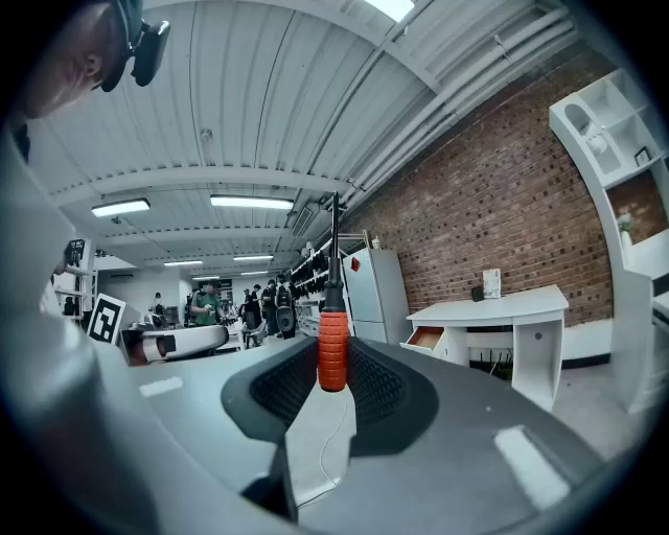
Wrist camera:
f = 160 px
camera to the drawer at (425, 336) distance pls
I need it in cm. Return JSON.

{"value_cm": 125.7}

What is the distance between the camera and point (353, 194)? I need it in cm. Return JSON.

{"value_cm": 244.7}

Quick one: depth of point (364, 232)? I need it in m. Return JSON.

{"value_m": 2.554}

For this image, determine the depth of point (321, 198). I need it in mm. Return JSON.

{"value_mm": 2970}

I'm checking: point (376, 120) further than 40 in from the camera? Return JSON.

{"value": true}

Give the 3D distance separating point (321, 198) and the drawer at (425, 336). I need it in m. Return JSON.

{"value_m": 2.813}

